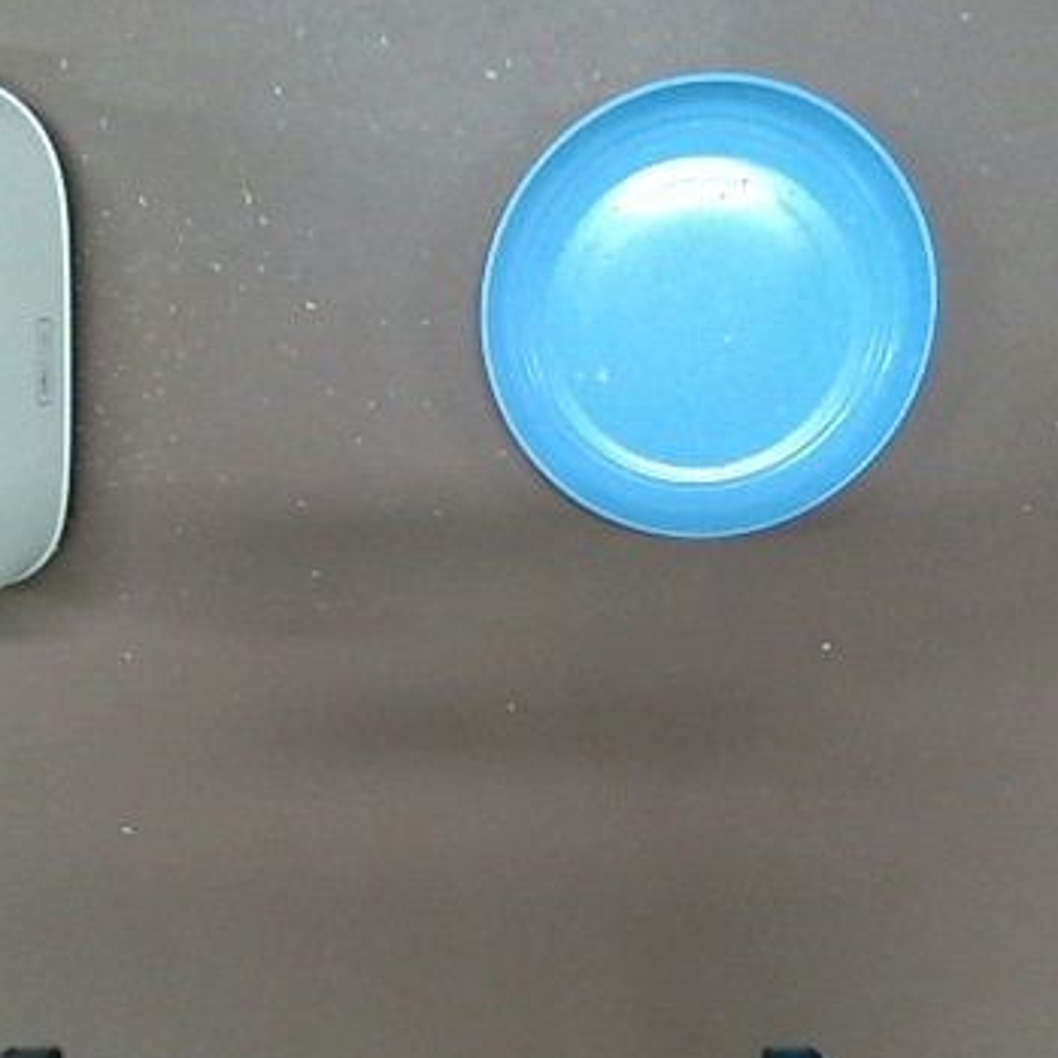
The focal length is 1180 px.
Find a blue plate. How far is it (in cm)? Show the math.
Position in the image: (707, 283)
Edges: (709, 77), (709, 535)
Size in pixels = 535 - 77 = 458 px
Actual size ≈ 19.7 cm
Depth = focal length · actual size / size in pixels = 1180 · 19.7 / 458 = 50.8 cm
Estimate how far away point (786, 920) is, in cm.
63.6
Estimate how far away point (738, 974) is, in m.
0.649
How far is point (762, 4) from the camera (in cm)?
49.8
